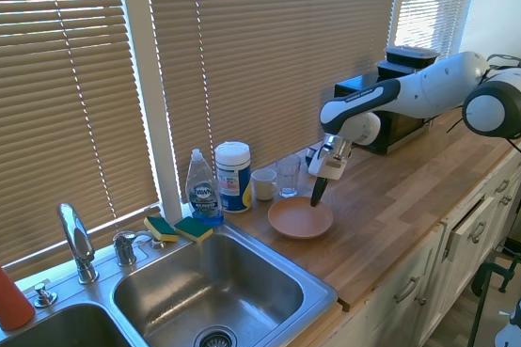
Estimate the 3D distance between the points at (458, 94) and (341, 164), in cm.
48.1
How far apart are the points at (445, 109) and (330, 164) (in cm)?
38.5
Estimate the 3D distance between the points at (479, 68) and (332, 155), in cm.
46.4
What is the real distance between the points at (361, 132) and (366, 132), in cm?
1.4
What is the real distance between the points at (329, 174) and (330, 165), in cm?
3.1
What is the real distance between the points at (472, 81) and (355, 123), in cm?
31.2
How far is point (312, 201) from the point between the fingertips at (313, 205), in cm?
1.5
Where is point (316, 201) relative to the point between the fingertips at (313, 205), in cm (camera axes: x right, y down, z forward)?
0.7, -1.3, -1.5
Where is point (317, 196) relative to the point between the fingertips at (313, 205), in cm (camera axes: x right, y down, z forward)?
0.9, -3.0, -2.0
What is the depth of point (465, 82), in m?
0.763
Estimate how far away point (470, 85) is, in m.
0.762
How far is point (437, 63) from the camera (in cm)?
81.7
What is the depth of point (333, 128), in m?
1.006
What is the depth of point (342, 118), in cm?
98.0
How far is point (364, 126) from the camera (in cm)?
102.7
